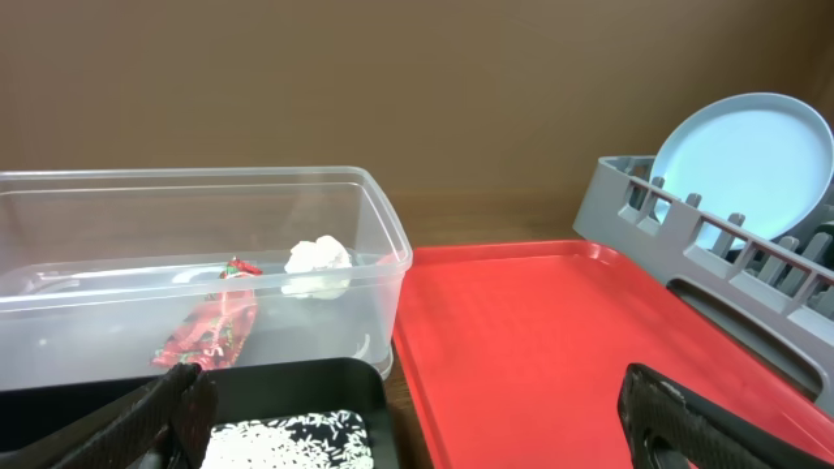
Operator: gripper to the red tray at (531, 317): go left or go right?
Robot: The red tray at (531, 317)? right.
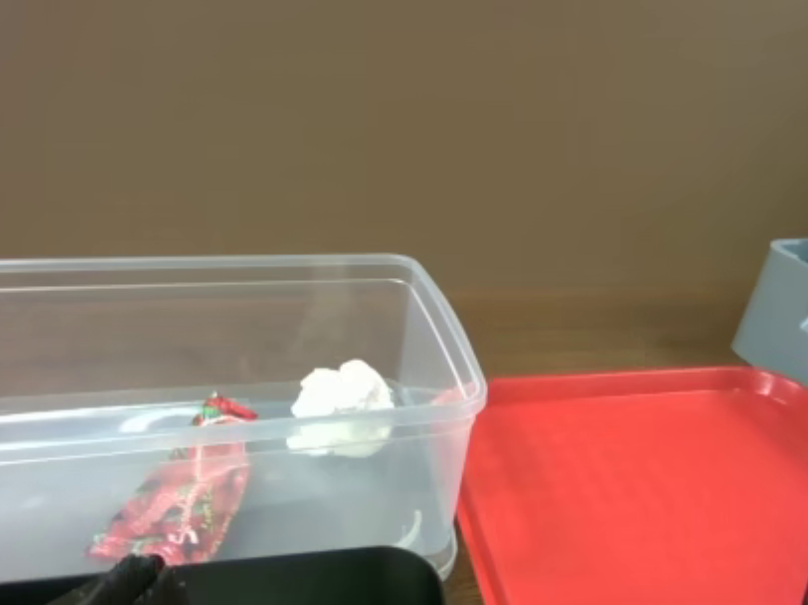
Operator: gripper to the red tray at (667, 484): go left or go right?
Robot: The red tray at (667, 484)? right.
